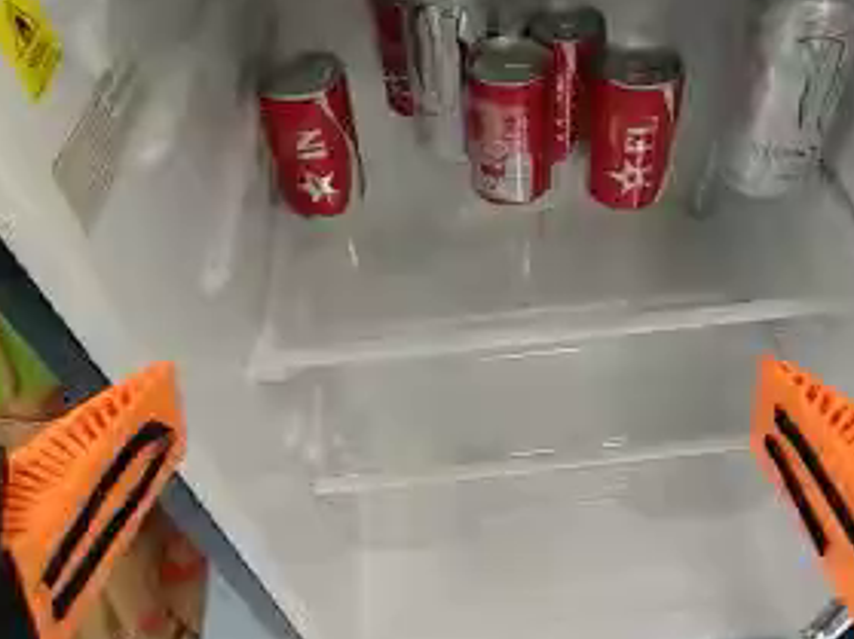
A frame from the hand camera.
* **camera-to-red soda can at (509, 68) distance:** 0.453 m
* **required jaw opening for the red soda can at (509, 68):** 0.051 m
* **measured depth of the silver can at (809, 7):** 0.398 m
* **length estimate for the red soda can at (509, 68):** 0.110 m
